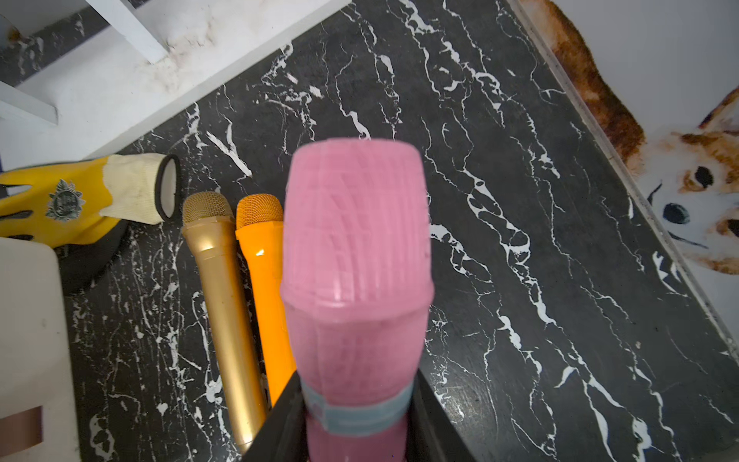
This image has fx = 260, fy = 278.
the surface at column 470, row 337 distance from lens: 23.4 cm.
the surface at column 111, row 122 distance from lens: 31.1 cm.
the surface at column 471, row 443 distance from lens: 22.1 cm.
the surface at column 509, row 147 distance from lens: 25.8 cm.
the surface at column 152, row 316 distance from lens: 27.8 cm.
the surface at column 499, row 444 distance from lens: 21.8 cm.
